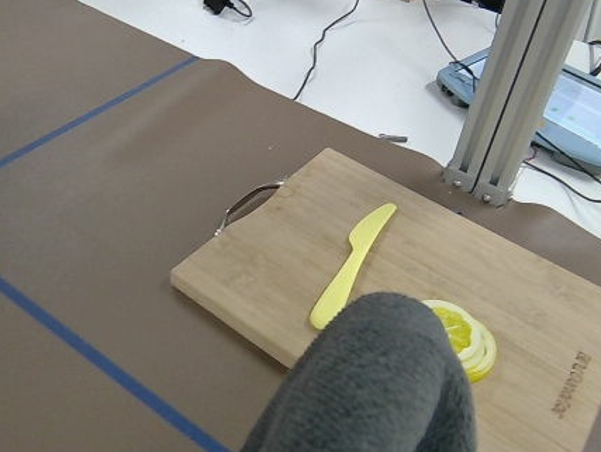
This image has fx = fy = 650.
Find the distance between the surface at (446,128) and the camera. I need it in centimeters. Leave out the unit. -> 97.2
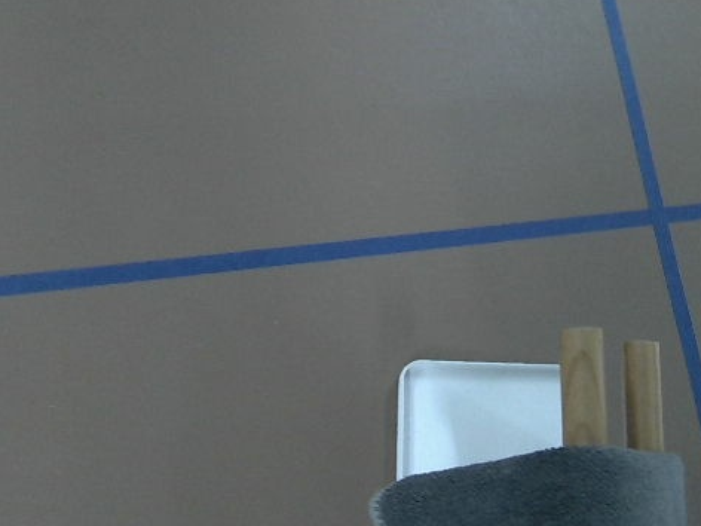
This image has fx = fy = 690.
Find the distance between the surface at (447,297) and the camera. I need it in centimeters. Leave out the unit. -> 37.6
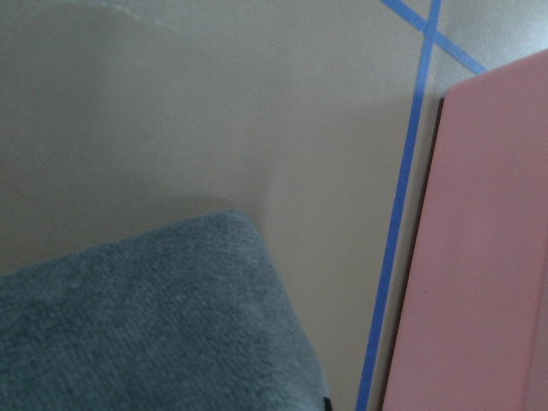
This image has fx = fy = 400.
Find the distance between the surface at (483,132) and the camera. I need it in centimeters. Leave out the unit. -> 25.6
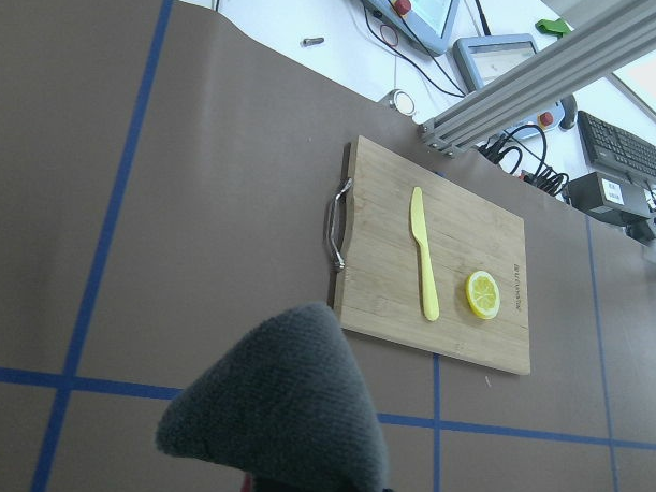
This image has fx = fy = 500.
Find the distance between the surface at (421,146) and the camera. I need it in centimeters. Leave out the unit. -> 69.5
